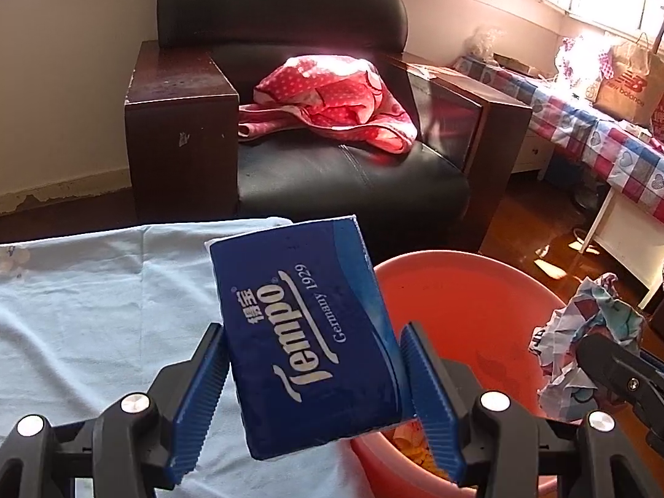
What's the z-distance of the blue Tempo tissue pack at 318,371 from the camera?
=> 10.5 cm
Find the true width of the blue Tempo tissue pack at 318,371.
=> 5.0 cm
